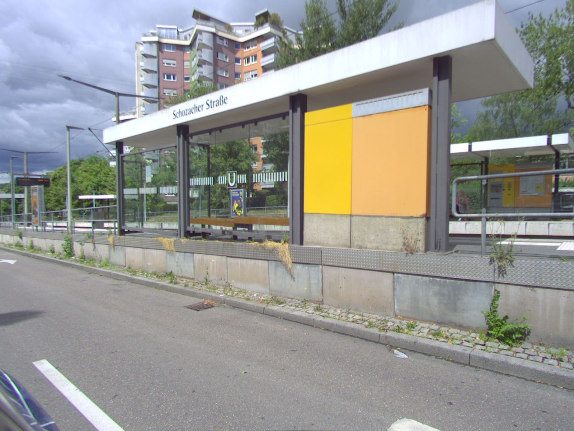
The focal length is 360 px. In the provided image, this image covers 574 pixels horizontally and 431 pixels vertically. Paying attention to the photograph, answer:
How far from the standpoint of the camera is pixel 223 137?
31.9 ft

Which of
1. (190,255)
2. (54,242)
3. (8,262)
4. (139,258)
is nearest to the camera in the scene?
(190,255)

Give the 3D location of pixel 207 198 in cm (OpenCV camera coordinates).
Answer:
(-188, -40, 858)

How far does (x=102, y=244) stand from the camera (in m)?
11.5

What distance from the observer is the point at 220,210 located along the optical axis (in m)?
39.0

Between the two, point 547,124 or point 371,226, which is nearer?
point 371,226

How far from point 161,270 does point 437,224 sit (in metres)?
6.73

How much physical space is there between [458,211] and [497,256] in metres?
0.65

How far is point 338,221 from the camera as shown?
527 cm

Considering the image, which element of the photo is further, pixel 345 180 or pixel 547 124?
pixel 547 124

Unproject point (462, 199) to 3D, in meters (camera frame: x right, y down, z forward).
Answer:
(2.09, -0.19, 4.18)

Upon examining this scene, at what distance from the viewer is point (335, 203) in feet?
17.3

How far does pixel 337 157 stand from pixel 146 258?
637 cm

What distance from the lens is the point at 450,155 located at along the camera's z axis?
4.16 metres

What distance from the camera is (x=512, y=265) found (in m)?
3.66

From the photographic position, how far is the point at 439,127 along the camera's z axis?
4.20 m

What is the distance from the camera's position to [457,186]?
4126mm

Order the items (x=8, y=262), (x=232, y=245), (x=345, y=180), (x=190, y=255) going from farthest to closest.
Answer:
(x=8, y=262), (x=190, y=255), (x=232, y=245), (x=345, y=180)

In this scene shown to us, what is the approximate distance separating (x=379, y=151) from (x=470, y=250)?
170 cm

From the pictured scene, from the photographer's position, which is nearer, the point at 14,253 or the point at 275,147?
the point at 14,253

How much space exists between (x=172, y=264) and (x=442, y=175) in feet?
21.2

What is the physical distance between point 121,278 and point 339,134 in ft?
22.3

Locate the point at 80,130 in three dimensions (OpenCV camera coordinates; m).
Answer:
(-8.09, -3.24, 14.39)
